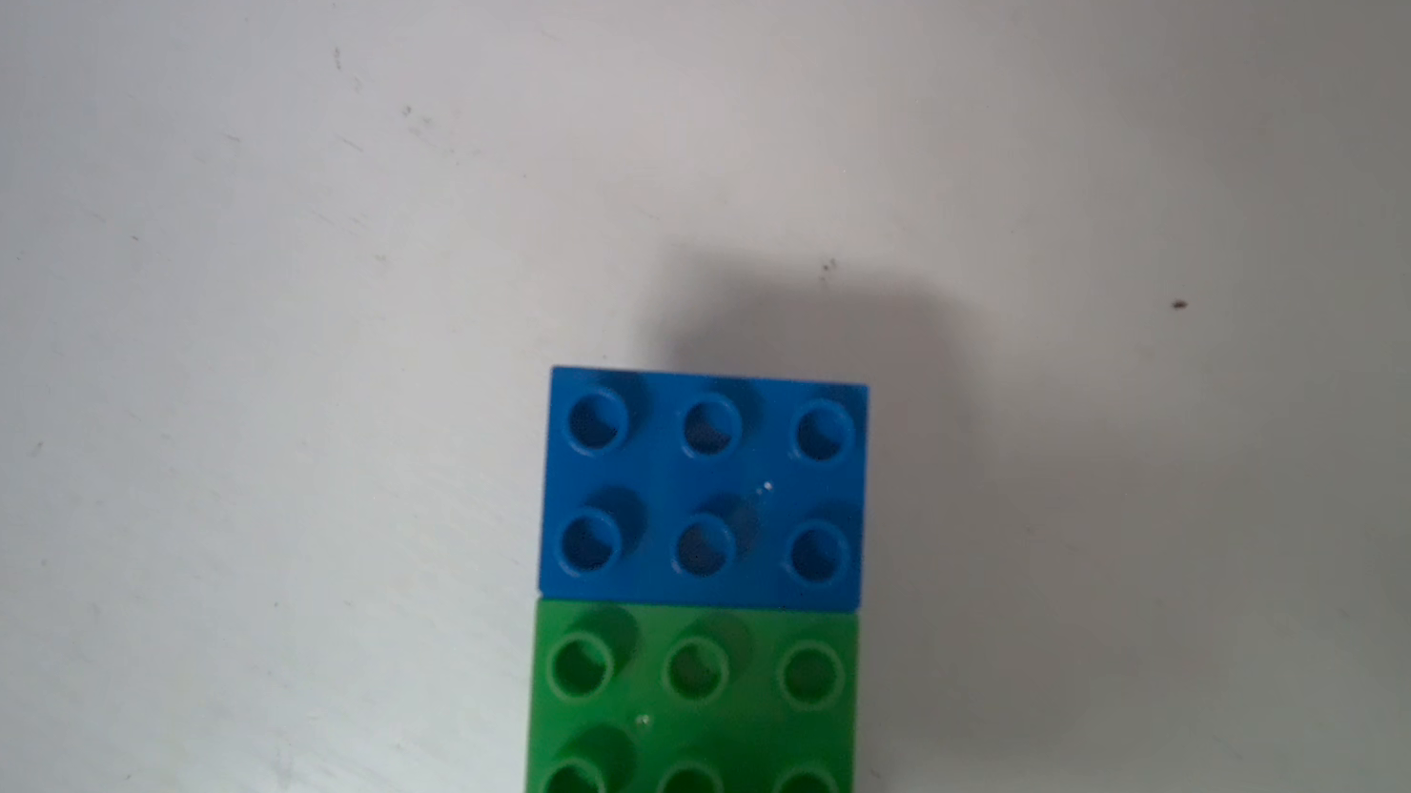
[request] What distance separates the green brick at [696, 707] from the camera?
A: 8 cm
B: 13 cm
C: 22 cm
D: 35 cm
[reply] A
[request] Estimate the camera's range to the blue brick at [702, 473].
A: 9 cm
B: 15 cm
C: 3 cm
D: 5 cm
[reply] A
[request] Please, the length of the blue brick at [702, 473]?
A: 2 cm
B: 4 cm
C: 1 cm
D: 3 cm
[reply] B
